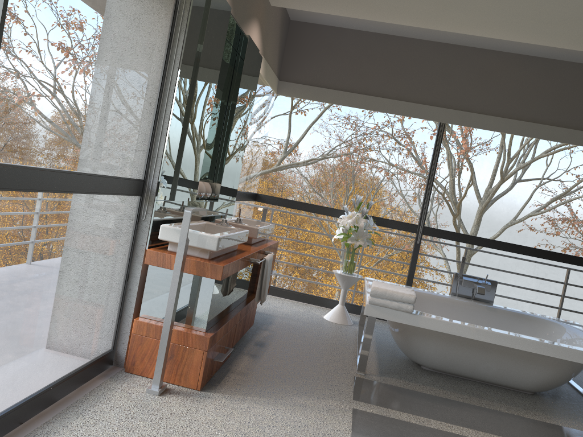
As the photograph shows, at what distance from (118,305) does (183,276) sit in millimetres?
2321

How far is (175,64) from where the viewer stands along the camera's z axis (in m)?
2.81

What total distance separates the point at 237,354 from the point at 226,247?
92 cm

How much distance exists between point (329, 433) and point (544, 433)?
4.93 ft

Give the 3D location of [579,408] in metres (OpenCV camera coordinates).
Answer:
(2.14, 1.45, 3.75)

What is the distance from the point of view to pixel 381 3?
403cm

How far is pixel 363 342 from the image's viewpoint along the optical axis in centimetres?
356

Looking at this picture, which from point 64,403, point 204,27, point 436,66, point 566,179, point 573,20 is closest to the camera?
point 64,403

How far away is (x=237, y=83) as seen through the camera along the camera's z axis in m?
3.97

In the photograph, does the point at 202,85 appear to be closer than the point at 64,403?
No

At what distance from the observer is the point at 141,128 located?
5.45m

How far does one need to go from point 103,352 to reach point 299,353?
6.61ft

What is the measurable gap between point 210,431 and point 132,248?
1.08 m

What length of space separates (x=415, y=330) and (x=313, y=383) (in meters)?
0.98

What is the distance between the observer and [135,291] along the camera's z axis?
9.41 feet

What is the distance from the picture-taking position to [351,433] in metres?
2.63

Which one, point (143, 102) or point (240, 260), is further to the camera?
point (143, 102)

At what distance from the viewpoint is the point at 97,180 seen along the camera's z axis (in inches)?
91.8

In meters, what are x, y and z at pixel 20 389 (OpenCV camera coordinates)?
(-2.46, 1.60, 4.58)

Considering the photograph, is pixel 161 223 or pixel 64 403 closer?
pixel 64 403

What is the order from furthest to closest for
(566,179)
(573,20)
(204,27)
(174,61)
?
(566,179)
(573,20)
(204,27)
(174,61)

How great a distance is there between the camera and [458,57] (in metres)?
5.25

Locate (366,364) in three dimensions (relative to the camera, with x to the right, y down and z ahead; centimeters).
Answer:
(57, 114, 382)
